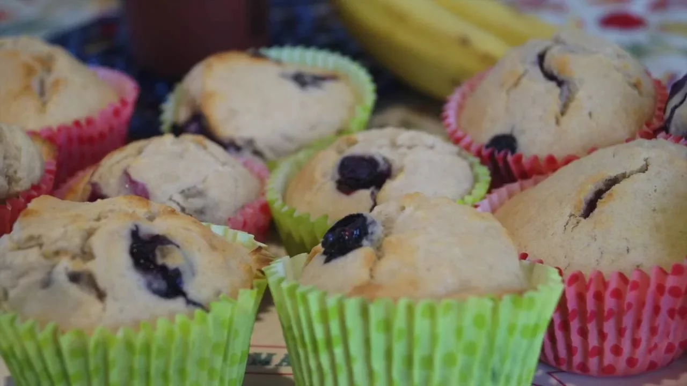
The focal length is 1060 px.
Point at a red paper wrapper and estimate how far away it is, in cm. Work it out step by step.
Position in the image: (520, 161)
Edges: (452, 140), (660, 124)
Apparent size = sqrt((660 - 452)**2 + (140 - 124)**2) = 209 px
Real size ~ 6.7 cm
Depth = focal length * real size / apparent size = 1060 * 6.7 / 209 = 34.0 cm
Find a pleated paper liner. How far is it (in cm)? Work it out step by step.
Position in the image: (413, 334)
Edges: (283, 330), (542, 334)
Apparent size = sqrt((542 - 283)**2 + (334 - 330)**2) = 259 px
Real size ~ 5.9 cm
Depth = focal length * real size / apparent size = 1060 * 5.9 / 259 = 24.1 cm
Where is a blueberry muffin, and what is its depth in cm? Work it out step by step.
Position in the image: (417, 253)
Edges: (309, 254), (516, 251)
Apparent size = sqrt((516 - 309)**2 + (254 - 251)**2) = 207 px
Real size ~ 4.8 cm
Depth = focal length * real size / apparent size = 1060 * 4.8 / 207 = 24.6 cm
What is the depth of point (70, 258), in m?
0.25
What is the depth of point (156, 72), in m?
0.43
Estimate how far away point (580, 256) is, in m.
0.27
